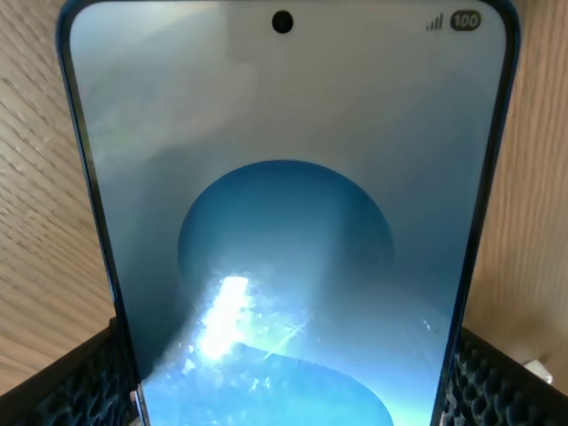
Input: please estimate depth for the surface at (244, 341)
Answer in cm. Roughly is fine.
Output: Looks like 9 cm.
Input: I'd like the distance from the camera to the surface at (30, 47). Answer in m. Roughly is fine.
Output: 0.11 m.
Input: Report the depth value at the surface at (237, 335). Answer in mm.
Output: About 87 mm from the camera.
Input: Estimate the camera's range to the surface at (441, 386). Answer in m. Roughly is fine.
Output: 0.09 m, roughly.
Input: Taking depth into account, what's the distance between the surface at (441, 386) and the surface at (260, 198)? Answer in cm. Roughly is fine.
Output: Just about 6 cm.
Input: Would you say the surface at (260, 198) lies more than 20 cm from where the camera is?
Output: No
